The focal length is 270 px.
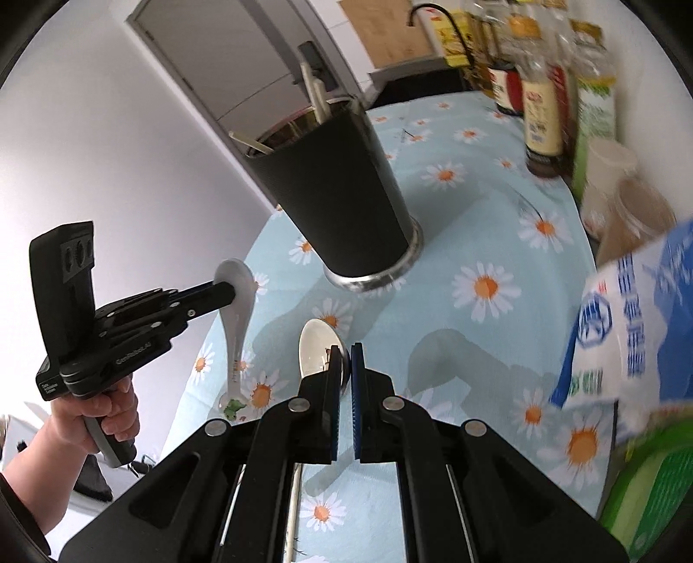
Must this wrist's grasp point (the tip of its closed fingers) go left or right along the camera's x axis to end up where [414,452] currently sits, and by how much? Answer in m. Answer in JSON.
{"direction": "right", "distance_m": 0.017}

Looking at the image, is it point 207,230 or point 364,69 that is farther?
point 207,230

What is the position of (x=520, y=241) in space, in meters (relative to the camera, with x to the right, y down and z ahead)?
(0.172, -0.045, 0.215)

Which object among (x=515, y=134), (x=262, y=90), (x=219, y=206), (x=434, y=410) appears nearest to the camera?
(x=434, y=410)

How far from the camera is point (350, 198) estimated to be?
0.196 meters

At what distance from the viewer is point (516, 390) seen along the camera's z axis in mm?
152

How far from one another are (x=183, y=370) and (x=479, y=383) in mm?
1529

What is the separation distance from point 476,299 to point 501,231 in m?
0.084

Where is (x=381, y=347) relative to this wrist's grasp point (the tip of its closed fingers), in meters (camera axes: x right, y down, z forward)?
(0.032, 0.016, 0.096)

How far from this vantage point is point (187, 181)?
125.6cm

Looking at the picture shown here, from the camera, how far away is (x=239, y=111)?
1.169 m

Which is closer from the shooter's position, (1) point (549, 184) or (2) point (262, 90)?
(1) point (549, 184)

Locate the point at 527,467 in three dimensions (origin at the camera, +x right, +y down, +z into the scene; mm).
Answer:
(49, 48, 45)

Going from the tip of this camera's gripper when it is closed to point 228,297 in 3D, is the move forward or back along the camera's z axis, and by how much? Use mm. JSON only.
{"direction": "forward", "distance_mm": 63}

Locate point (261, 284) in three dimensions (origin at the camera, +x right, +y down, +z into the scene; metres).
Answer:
(-0.112, -0.004, 0.355)

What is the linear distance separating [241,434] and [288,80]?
1.397 metres

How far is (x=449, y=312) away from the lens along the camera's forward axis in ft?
0.703

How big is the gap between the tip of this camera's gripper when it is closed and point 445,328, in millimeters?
115

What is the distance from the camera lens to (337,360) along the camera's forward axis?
0.109 metres

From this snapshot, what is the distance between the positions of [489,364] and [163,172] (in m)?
1.605

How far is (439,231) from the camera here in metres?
0.269

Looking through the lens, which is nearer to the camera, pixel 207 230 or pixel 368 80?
pixel 368 80

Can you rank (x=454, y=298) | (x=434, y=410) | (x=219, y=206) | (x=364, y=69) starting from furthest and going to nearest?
(x=219, y=206) > (x=364, y=69) > (x=454, y=298) > (x=434, y=410)

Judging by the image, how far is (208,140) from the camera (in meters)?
1.327

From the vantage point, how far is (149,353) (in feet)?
0.414

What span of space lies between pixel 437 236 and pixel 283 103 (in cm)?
127.6

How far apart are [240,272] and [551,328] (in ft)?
0.812
